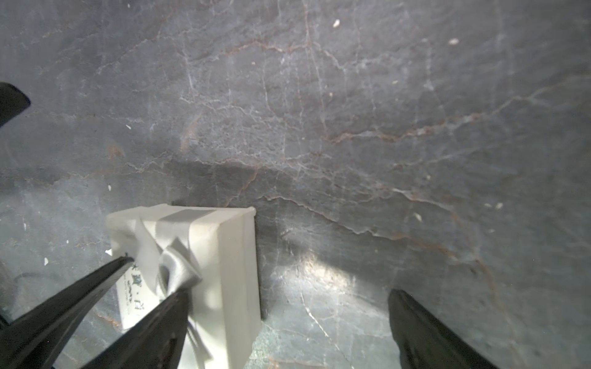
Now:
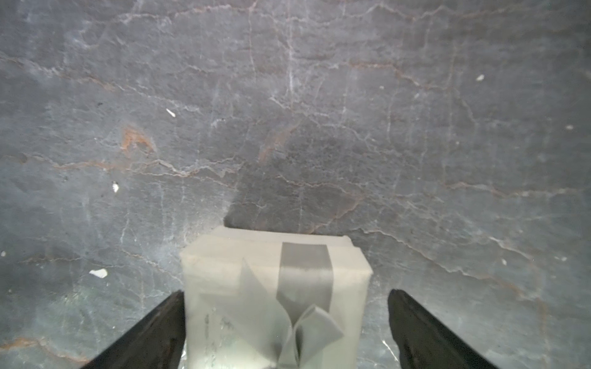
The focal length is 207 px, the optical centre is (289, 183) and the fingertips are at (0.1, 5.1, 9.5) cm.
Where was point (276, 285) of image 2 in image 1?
[154, 233]
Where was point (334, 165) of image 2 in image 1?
[232, 141]
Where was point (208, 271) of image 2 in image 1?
[119, 225]
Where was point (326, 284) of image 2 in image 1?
[184, 234]
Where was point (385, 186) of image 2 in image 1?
[276, 152]
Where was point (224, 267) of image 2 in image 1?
[128, 222]
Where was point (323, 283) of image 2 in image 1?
[181, 233]
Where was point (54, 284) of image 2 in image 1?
[90, 261]
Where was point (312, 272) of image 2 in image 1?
[175, 225]
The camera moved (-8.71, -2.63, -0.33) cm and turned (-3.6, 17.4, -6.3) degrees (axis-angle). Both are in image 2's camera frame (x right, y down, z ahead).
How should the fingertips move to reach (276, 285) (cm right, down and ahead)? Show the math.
Same point in image 1: (154, 233)
Lens distortion: small
Corrected for the turn = (154, 233) rotated by (3.6, -17.4, 6.3) degrees = (35, 209)
Shift in x = 35 - 276 = -241 px
Pixels from centre = 35 - 289 = -254 px
Depth = (focal length * move right - pixels from centre * move ahead) / shift = (207 * (-8.71) - (-254) * (-0.33)) / (-241) = (-1802.97 - 83.82) / (-241) = -1886.79 / (-241) = 7.8 cm
Right of the camera: about -0.5 cm
Down from the camera: about 3.6 cm
Offset = (right, down, depth) - fingertips = (-0.5, 3.6, 7.8) - (0.1, 5.1, 9.5) = (-0.6, -1.5, -1.7) cm
Between the fingers? no
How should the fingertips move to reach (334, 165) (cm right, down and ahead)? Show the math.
Same point in image 1: (232, 141)
Lens distortion: small
Corrected for the turn = (232, 141) rotated by (3.6, -17.4, 6.3) degrees = (161, 109)
Shift in x = 161 - 334 = -173 px
Pixels from centre = 161 - 289 = -128 px
Depth = (focal length * move right - pixels from centre * move ahead) / shift = (207 * (-8.71) - (-128) * (-0.33)) / (-173) = (-1802.97 - 42.24) / (-173) = -1845.21 / (-173) = 10.7 cm
Right of the camera = (x - centre x) * depth / focal length = (334 - 289) * 10.7 / 207 = 2.3 cm
Down from the camera = (y - centre y) * depth / focal length = (165 - 183) * 10.7 / 207 = -0.9 cm
Offset = (right, down, depth) - fingertips = (2.3, -0.9, 10.7) - (0.1, 5.1, 9.5) = (2.2, -6.0, 1.2) cm
Between the fingers? no
